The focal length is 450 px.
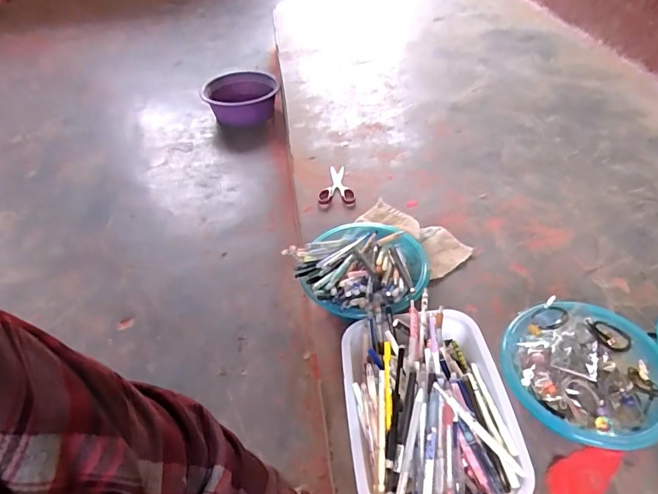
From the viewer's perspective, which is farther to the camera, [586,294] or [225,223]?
[225,223]

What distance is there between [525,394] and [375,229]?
395mm

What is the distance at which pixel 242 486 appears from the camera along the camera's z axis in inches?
14.39

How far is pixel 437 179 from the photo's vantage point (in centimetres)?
106.2

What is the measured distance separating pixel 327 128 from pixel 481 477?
3.187ft

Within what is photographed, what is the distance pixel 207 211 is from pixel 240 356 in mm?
523

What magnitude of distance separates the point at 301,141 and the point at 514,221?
606mm

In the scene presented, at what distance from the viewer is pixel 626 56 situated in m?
1.535

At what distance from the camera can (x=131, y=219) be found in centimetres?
141.1

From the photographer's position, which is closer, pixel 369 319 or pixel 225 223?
pixel 369 319

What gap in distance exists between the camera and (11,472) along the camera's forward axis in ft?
0.574

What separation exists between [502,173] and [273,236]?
601 millimetres

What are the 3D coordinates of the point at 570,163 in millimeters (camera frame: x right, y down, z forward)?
(600, -208, 1089)

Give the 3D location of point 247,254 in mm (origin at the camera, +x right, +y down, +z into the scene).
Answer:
(-215, 20, 1201)

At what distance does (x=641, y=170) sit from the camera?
102.2cm

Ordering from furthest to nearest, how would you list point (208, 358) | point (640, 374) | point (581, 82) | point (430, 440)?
1. point (581, 82)
2. point (208, 358)
3. point (640, 374)
4. point (430, 440)

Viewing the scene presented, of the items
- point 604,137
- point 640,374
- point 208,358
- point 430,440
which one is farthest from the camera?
point 604,137

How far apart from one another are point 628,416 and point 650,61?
4.419 feet

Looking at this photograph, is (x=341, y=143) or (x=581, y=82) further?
(x=581, y=82)

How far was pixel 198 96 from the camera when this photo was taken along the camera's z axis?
190.5 centimetres

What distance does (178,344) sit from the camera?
3.500ft

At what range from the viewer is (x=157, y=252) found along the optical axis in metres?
1.311

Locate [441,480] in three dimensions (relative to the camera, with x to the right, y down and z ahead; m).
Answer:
(0.132, 0.274, 0.522)
